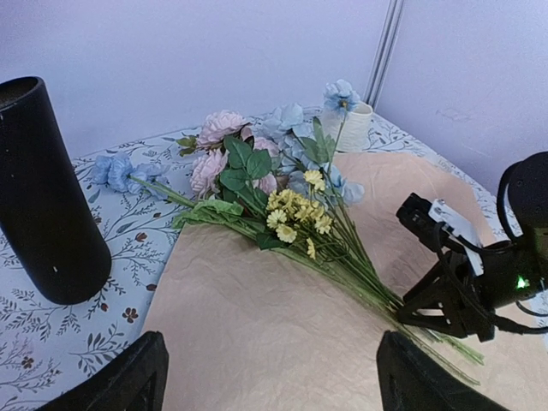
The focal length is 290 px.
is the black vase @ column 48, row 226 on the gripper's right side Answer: no
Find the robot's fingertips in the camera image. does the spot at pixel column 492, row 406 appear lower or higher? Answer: lower
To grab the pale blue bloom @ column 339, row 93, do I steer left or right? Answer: right
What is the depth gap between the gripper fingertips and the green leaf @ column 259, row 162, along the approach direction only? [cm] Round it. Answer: 29 centimeters
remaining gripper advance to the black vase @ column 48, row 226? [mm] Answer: 96 millimeters
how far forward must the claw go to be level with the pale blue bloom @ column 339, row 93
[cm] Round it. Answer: 40 centimeters
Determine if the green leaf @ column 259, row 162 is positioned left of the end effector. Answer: yes
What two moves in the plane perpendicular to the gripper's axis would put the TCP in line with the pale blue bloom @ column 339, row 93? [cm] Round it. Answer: right 10 centimeters and up 6 centimeters
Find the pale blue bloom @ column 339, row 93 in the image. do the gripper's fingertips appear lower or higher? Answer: lower
